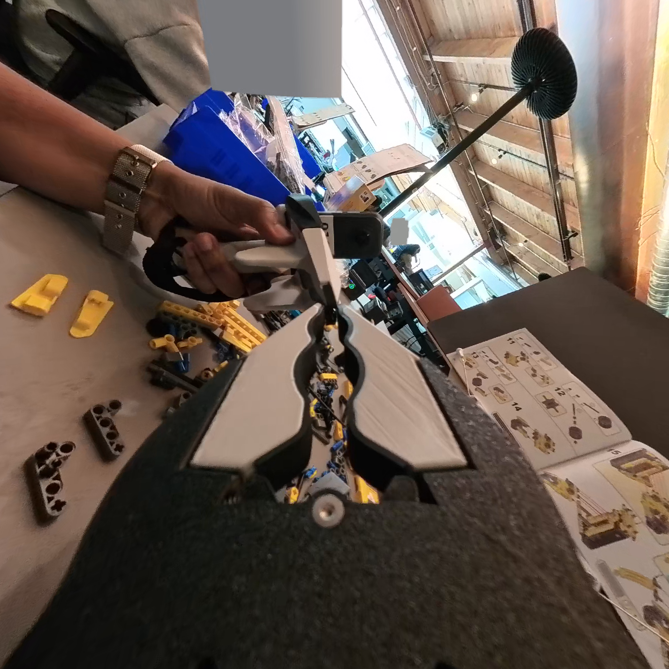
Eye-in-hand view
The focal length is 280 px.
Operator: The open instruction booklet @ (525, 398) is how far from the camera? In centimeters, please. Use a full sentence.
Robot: From where the picture was taken, the open instruction booklet @ (525, 398) is about 37.3 centimeters away.
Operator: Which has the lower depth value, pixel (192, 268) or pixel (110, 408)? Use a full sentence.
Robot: From the camera's viewpoint, the closer of pixel (192, 268) and pixel (110, 408) is pixel (110, 408).
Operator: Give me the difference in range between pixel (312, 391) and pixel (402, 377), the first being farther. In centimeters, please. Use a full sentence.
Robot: Pixel (312, 391) is farther from the camera than pixel (402, 377) by 24.5 centimeters.
